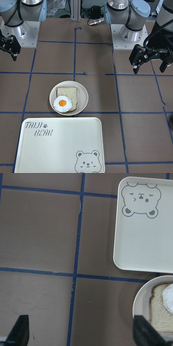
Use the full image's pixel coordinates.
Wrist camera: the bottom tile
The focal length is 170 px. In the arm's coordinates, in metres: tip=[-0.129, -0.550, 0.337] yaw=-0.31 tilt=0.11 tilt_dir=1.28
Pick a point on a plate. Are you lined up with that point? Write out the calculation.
Plate: at (139, 301)
Spot straight below the gripper: (71, 277)
Gap right in the image ≈ 0.196 m
Gap up in the image ≈ -0.071 m
Image right, in the arm's axes = (cos(yaw), sin(yaw)) = (cos(-0.31), sin(-0.31)) = (0.952, -0.305)
Image up, in the arm's axes = (-sin(yaw), cos(yaw)) = (0.305, 0.952)
Move = gap right × image right + gap up × image up = 0.196 × (0.952, -0.305) + (-0.071) × (0.305, 0.952) = (0.165, -0.127) m
Target = tip + move = (-0.129, -0.550) + (0.165, -0.127) = (0.036, -0.677) m
Distance to move = √(0.165² + (-0.127)²) = 0.208 m
Lined up (within 0.02 m)? 0.208 ≥ 0.02, so no
